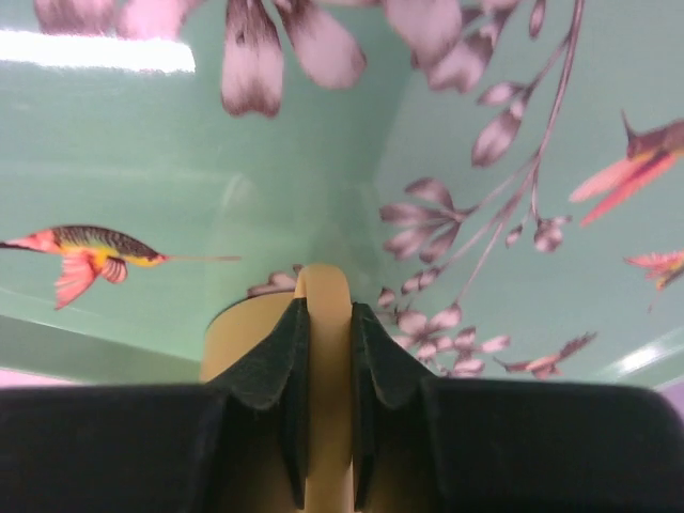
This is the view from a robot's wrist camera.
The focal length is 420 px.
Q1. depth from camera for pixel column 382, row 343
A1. Approx. 100 millimetres.

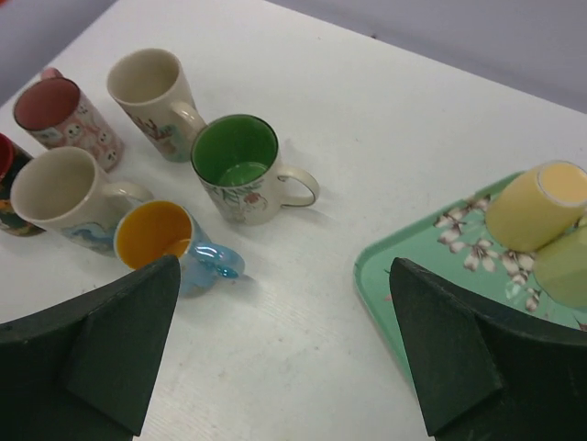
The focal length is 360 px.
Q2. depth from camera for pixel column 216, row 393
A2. Approx. 410 millimetres.

